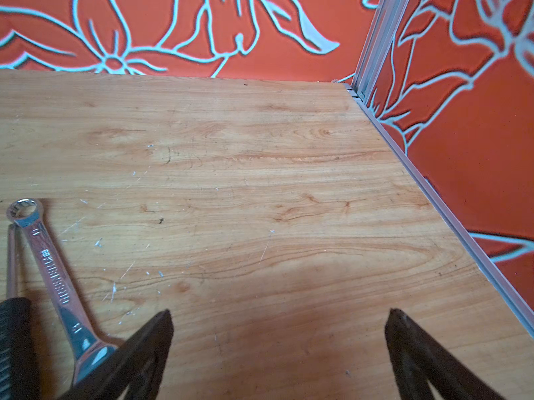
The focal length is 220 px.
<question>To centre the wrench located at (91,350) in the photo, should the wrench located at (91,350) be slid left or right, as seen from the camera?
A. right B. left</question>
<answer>A</answer>
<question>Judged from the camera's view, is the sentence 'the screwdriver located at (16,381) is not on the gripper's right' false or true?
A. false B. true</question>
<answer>B</answer>
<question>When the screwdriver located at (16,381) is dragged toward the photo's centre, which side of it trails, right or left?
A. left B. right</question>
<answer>A</answer>
